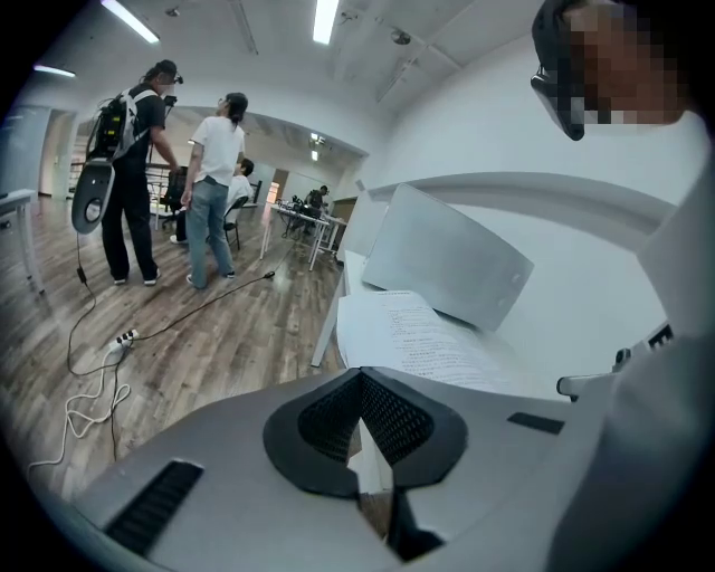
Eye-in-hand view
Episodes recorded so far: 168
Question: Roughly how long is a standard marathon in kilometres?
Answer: About 42 kilometres

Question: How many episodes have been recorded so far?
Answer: 168 episodes

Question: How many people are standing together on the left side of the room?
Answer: Two people are standing together on the left.

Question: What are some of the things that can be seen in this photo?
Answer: There are people, a backpack, tables, printed pages, a power strip with cables, ceiling lights and a wood-look floor.

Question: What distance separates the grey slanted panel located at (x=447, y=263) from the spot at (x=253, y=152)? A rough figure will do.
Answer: Approximately 5093 mm

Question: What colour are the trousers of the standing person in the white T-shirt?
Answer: Blue

